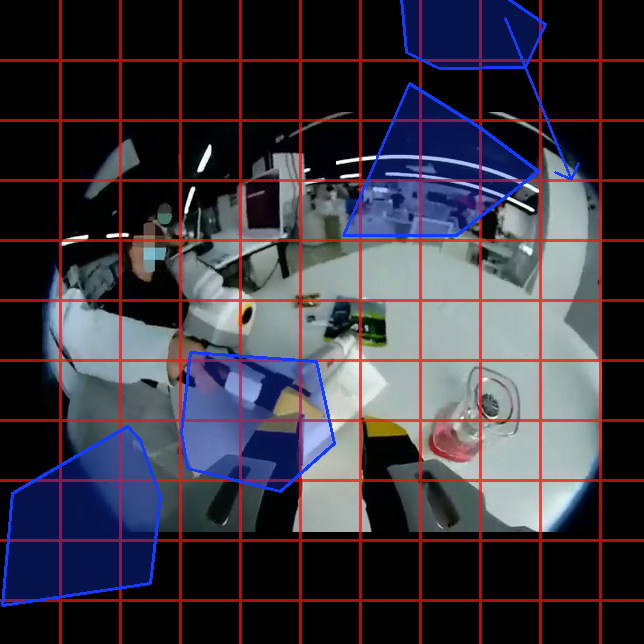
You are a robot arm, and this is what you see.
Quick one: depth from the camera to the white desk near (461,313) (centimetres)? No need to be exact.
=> 39 centimetres
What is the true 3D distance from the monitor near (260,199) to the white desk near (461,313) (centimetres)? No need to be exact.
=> 73 centimetres
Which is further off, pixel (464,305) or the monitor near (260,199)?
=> the monitor near (260,199)
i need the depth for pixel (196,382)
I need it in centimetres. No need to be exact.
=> 16 centimetres
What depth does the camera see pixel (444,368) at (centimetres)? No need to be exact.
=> 27 centimetres
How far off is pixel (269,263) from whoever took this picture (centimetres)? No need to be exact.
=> 186 centimetres
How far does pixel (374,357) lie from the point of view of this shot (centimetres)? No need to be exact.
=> 30 centimetres
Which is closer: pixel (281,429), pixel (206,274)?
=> pixel (281,429)
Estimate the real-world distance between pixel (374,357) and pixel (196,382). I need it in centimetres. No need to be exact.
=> 27 centimetres
